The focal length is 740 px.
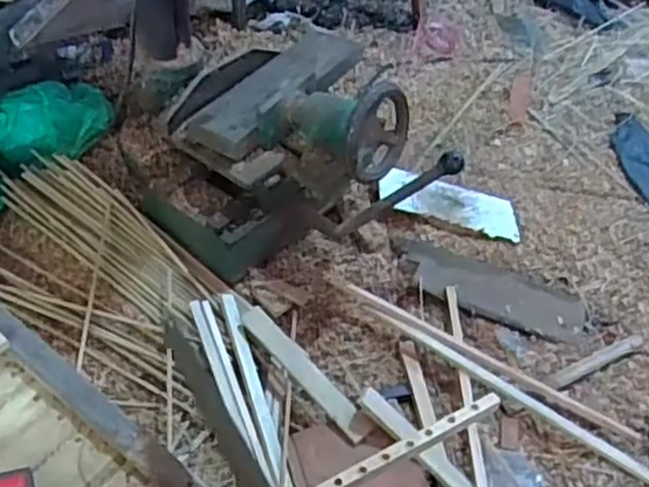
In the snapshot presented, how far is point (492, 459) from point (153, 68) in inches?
25.20

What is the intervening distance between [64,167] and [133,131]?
0.352 feet

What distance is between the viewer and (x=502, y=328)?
39.87 inches

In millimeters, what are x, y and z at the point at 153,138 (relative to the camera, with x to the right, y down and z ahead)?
(-230, -141, 997)

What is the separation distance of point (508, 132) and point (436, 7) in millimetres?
469

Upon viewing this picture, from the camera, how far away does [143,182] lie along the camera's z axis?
99.4cm

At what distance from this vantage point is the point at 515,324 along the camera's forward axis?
101.6cm

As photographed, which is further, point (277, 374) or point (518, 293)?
point (518, 293)

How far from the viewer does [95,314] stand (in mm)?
897

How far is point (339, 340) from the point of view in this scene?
3.166 ft

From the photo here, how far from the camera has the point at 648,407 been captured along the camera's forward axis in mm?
954

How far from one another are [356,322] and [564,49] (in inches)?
34.16

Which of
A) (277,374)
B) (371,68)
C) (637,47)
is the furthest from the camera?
(637,47)

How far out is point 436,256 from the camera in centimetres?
105.7

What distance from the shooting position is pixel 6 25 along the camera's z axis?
95.7cm

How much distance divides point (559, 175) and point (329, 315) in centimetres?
51.5

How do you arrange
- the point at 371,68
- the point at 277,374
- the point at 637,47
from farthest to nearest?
1. the point at 637,47
2. the point at 371,68
3. the point at 277,374

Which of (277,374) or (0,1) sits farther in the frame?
(0,1)

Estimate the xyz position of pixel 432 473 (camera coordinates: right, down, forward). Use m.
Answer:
(0.118, 0.253, 0.824)

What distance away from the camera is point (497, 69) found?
57.16 inches

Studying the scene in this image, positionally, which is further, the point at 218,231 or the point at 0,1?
the point at 0,1

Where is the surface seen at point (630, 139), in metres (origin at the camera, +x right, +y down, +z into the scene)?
(0.526, -0.178, 1.296)

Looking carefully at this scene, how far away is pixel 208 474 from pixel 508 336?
0.438 m
